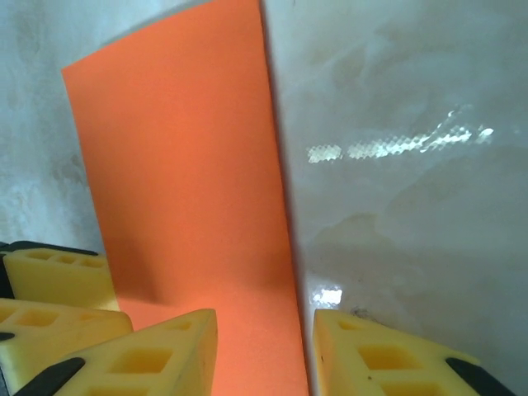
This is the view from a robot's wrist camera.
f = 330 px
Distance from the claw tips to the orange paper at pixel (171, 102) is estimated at 8.2 centimeters.
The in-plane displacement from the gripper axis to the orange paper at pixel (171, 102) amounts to 3.4 centimeters left and 5.4 centimeters up.
